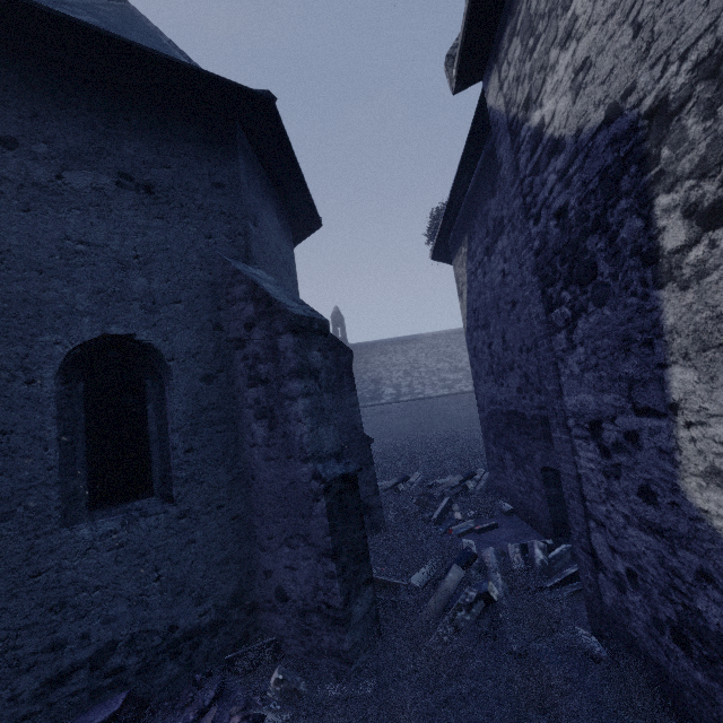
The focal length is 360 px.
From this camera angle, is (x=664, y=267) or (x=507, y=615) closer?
(x=664, y=267)

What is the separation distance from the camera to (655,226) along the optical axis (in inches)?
89.0

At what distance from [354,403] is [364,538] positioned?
3.52m

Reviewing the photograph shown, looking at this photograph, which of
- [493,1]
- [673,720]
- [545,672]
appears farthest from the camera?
[493,1]

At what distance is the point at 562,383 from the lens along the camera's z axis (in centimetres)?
376

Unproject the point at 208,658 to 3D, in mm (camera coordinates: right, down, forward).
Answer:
(-1673, 3241, 3951)

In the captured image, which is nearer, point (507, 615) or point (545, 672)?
point (545, 672)

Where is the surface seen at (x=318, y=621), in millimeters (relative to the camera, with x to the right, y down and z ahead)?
(-465, 2783, 3863)

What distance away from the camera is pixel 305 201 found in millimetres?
7469

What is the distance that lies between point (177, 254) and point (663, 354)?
494 centimetres

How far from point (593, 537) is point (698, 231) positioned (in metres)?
2.96

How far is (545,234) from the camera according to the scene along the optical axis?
12.0 feet

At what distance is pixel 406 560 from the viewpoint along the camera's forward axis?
5.68 meters

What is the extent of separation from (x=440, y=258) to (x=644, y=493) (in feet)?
30.8

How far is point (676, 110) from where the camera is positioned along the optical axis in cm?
200

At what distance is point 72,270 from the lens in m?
3.87

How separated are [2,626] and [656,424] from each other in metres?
5.52

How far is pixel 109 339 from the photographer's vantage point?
160 inches

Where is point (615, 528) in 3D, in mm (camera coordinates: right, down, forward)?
(2232, 1467, 3182)

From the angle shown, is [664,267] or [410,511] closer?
[664,267]

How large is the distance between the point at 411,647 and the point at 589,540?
2.16 metres

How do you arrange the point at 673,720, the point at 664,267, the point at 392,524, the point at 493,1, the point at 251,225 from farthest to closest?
the point at 392,524 > the point at 251,225 > the point at 493,1 > the point at 673,720 > the point at 664,267

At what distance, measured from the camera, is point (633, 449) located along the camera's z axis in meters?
2.79
